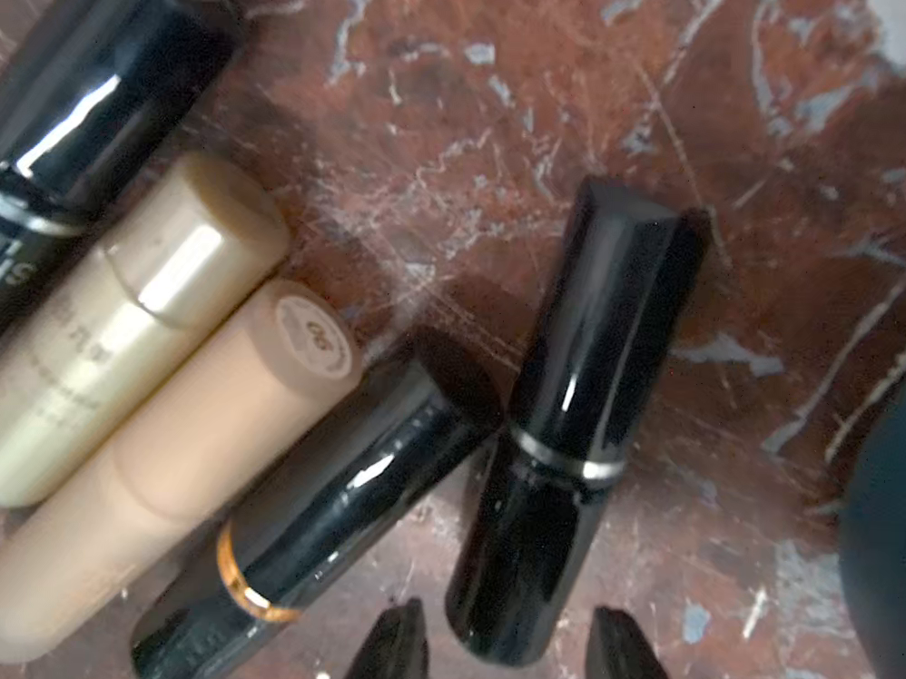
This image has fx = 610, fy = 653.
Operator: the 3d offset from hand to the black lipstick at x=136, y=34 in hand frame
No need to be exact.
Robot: Travel 5 centimetres to the left, 8 centimetres up and 2 centimetres forward.
